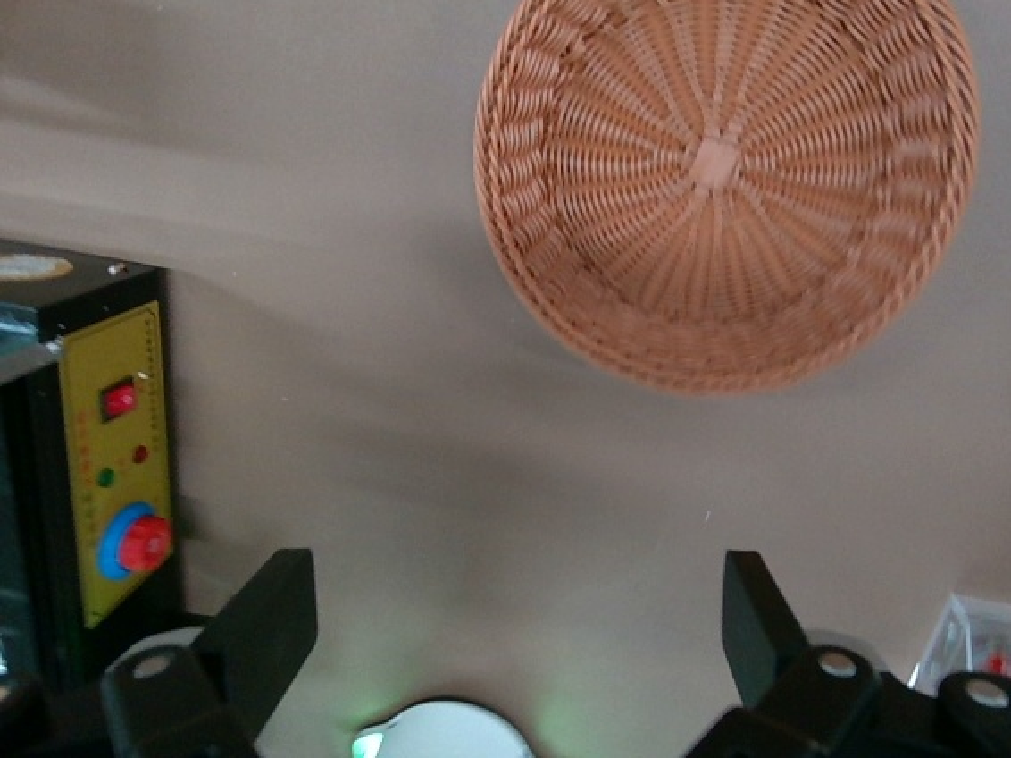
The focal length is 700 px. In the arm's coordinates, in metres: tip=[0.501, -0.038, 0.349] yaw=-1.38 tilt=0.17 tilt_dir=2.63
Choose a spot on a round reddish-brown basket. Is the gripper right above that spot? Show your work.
Round reddish-brown basket: pixel (727, 118)
Where the gripper would land: (609, 275)
Gap right in the image: about 0.074 m
Gap up in the image: about 0.103 m
Image right, in the arm's axes = (cos(yaw), sin(yaw)) = (cos(-1.38), sin(-1.38)) = (0.190, -0.982)
Image up, in the arm's axes = (-sin(yaw), cos(yaw)) = (0.982, 0.190)
Move = gap right * image right + gap up * image up = 0.074 * (0.190, -0.982) + 0.103 * (0.982, 0.190) = (0.115, -0.053) m
Target = tip + move = (0.501, -0.038) + (0.115, -0.053) = (0.616, -0.091) m
Distance to move = sqrt(0.115^2 + (-0.053)^2) = 0.127 m
Lined up (within 0.02 m)? 0.127 >= 0.02, so no
